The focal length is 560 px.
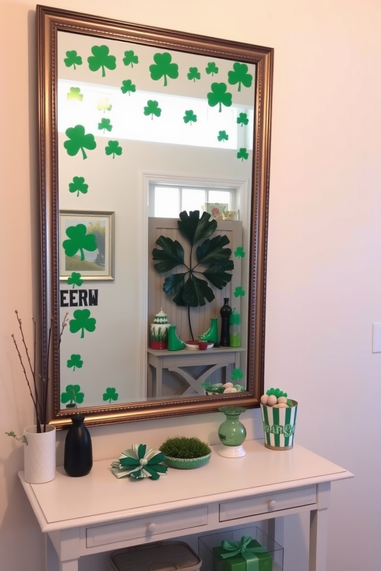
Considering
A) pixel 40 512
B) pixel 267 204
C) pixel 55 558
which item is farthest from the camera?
pixel 267 204

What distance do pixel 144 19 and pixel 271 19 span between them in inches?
19.9

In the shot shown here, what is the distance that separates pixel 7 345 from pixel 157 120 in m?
0.87

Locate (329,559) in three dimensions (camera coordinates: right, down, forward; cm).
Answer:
(58, 114, 229)

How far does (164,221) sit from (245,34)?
0.75m

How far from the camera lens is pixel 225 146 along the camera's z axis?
197cm

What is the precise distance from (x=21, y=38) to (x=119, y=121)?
0.37 m

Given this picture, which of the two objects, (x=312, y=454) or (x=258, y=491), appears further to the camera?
(x=312, y=454)

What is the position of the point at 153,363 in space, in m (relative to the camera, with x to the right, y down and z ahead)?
(-0.12, 0.26, 1.89)

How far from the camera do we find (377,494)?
7.85 ft

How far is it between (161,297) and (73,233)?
360 mm

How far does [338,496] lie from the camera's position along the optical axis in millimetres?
2303

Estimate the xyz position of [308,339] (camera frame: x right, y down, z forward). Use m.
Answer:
(0.47, 0.21, 2.21)

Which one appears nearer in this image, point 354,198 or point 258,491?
point 258,491

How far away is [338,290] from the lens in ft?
7.42

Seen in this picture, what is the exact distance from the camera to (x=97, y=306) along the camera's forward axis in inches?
70.9

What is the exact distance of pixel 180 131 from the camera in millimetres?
1896

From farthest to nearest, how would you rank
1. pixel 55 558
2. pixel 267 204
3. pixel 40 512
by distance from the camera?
pixel 267 204, pixel 55 558, pixel 40 512

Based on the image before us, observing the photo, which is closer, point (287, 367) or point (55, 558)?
point (55, 558)

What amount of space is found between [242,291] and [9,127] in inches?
37.3

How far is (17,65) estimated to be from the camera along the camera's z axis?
1.70 meters

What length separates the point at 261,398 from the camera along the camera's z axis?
2.01 m

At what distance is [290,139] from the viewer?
2.13 meters
